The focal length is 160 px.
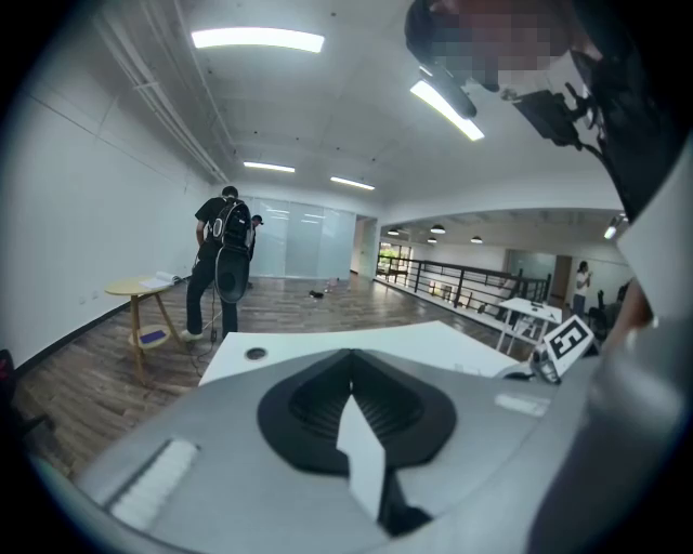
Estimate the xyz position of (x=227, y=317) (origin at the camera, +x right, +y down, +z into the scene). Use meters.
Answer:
(-1.149, 0.434, 1.328)

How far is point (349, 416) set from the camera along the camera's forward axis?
0.233 metres

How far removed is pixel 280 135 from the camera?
2.940 metres

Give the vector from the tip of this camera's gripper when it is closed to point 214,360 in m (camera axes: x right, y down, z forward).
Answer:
(-0.319, 0.153, 0.182)

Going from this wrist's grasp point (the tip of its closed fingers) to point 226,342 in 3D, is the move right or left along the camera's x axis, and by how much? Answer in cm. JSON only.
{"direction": "left", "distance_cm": 34.5}

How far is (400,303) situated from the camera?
3362 mm

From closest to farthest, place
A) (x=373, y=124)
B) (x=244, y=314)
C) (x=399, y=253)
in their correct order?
(x=244, y=314)
(x=373, y=124)
(x=399, y=253)

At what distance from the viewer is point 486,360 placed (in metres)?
0.392

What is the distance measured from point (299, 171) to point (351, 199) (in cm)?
178.9

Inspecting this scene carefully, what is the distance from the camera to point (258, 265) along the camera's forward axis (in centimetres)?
423.3

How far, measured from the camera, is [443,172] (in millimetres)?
3160

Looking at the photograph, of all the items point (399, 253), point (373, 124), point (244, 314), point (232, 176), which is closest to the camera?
point (244, 314)

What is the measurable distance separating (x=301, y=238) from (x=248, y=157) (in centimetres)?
273.4

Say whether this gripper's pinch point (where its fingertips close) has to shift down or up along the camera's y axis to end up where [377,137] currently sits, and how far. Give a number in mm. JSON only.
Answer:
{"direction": "up", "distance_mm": 2951}

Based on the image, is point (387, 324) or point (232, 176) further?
point (232, 176)

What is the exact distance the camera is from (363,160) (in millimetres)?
3812

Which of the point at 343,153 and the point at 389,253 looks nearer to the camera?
the point at 343,153

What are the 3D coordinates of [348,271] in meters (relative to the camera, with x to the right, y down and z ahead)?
(-0.020, -0.038, 5.306)

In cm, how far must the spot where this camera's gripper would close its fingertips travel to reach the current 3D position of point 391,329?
55.0

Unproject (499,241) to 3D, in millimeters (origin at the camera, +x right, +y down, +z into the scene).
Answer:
(3960, -799, 3377)

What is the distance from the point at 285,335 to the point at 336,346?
164mm

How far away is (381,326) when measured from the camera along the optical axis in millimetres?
2221

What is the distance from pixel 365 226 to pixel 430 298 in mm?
3442

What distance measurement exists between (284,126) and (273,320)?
376.4 cm

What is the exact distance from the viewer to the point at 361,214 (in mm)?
5156

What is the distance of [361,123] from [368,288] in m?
3.846
